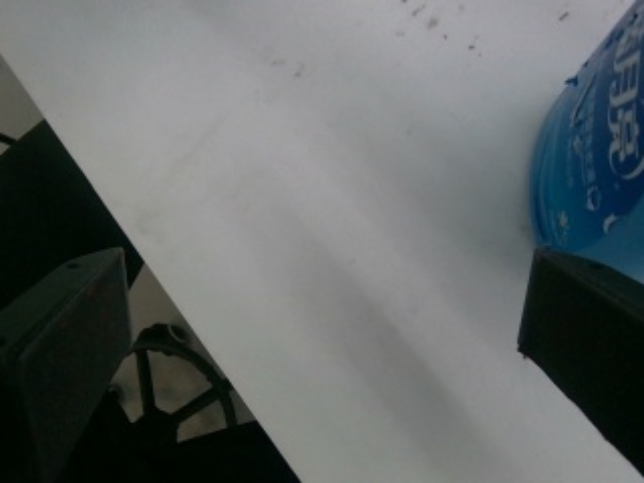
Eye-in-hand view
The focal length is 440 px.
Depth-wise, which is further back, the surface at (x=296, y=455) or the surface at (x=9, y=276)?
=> The surface at (x=9, y=276).
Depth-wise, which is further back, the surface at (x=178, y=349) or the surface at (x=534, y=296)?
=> The surface at (x=178, y=349).
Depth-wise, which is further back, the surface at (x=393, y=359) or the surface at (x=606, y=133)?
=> The surface at (x=393, y=359).
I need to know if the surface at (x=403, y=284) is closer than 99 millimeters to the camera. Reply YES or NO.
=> NO.
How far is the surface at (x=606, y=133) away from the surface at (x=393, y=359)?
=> 113 millimeters.
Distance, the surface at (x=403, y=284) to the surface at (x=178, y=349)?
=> 708 millimeters.
